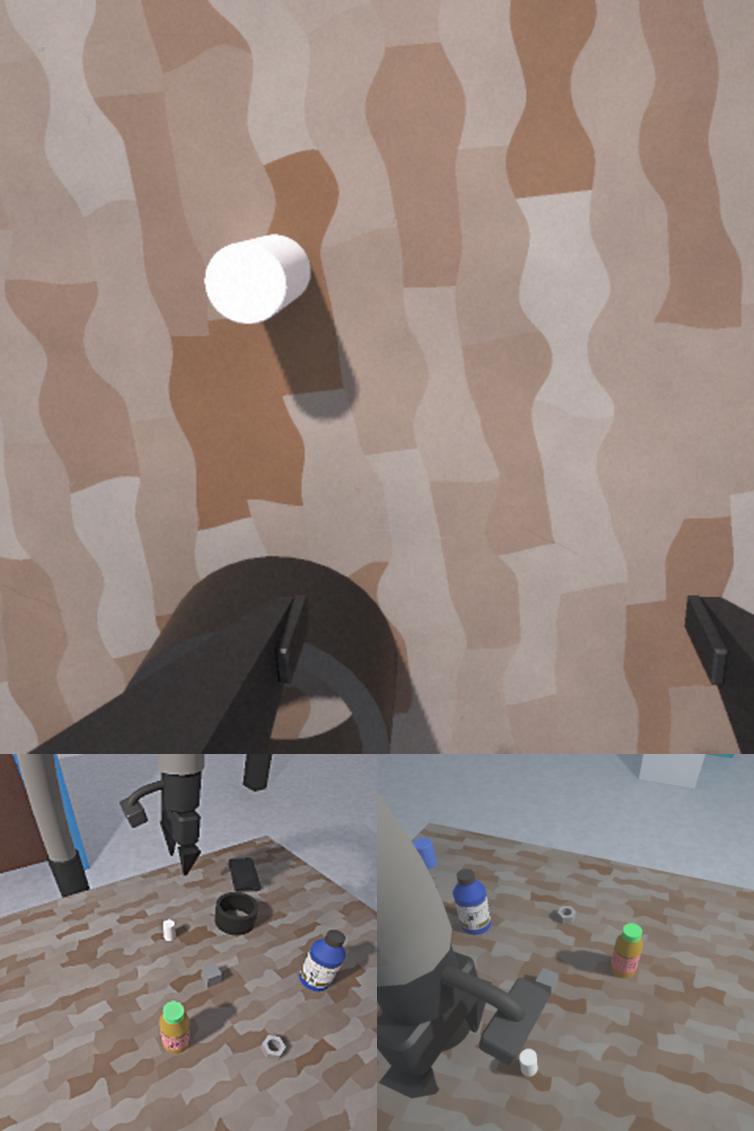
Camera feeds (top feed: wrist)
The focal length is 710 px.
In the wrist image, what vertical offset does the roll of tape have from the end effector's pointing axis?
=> Move 8 cm down.
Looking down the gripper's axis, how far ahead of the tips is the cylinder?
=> 9 cm from the fingertips.
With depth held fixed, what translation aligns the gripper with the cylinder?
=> That's 7 cm to the left and 5 cm up.
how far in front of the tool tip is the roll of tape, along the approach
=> The roll of tape: 8 cm.
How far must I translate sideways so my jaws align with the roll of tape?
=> I'd say 5 cm to the left.
